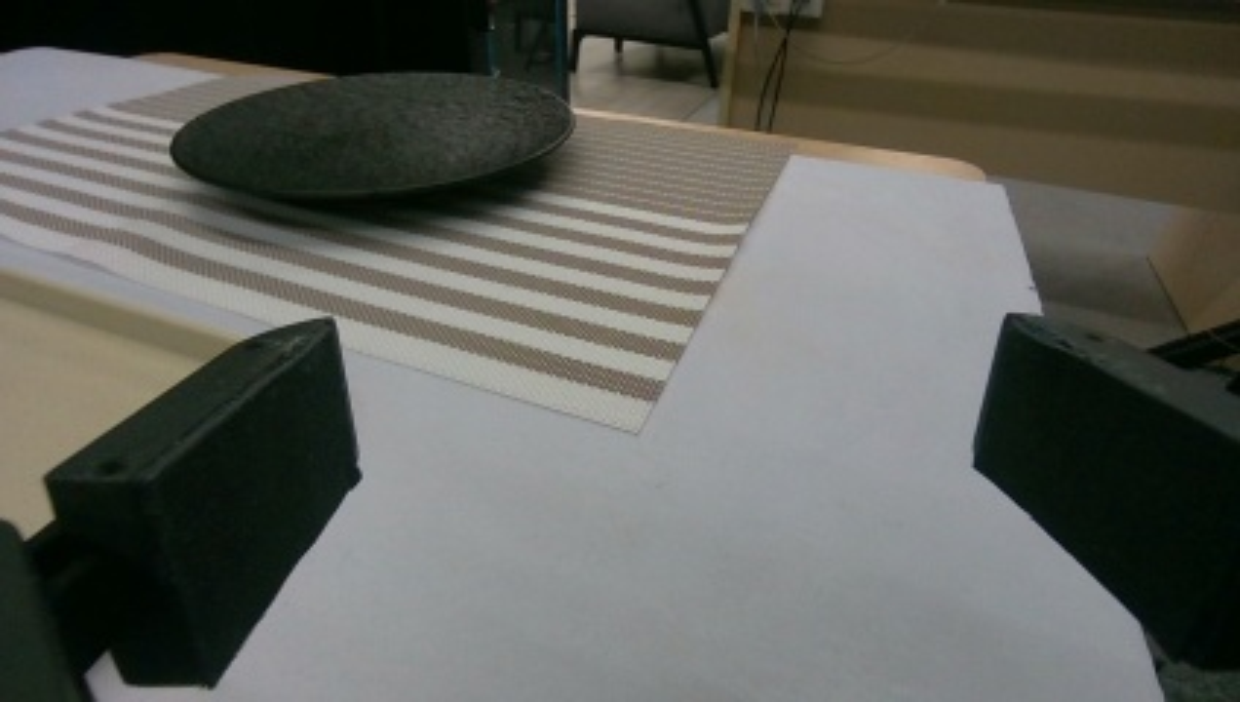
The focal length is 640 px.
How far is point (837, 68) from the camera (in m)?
1.372
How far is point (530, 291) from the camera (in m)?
0.252
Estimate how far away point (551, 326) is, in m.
0.233
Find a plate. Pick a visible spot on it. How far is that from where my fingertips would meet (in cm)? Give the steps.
Where the fingertips would meet: pixel (669, 387), depth ~ 11.2 cm
Plate: pixel (381, 136), depth ~ 35.5 cm
Ahead = object depth - fingertip depth = 35.5 - 11.2 = 24.3 cm
Right of the fingertips ~ -14.2 cm
Down from the fingertips ~ -12.7 cm
Distance = sqrt(ahead**2 + right**2 + down**2) = sqrt(24.3**2 + (-14.2)**2 + (-12.7)**2) = 30.9 cm
